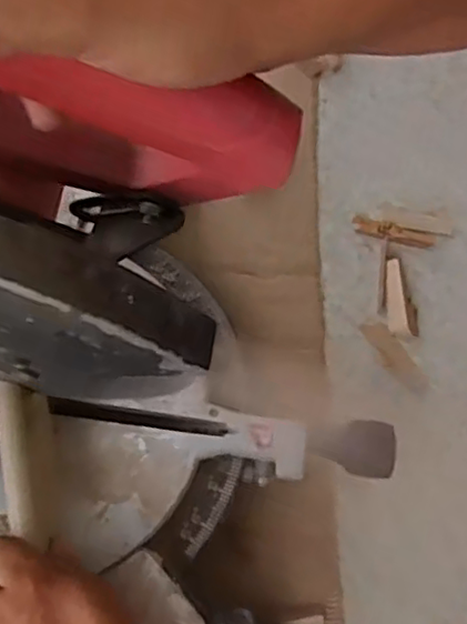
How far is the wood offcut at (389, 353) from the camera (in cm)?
59.6
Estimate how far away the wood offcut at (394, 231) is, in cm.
63.1
